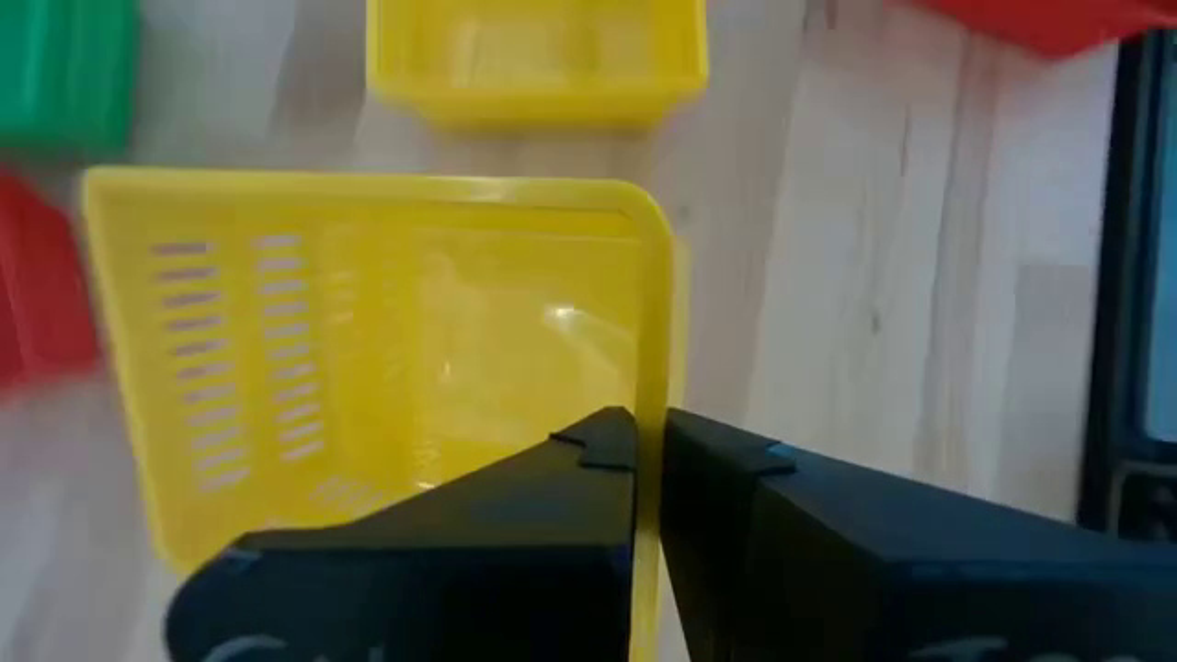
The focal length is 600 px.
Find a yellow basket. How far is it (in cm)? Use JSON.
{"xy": [497, 63], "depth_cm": 32.3}
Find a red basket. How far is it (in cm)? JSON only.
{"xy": [46, 324], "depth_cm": 26.5}
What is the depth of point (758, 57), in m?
0.35
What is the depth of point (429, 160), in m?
0.33
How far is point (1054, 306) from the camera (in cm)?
34.2
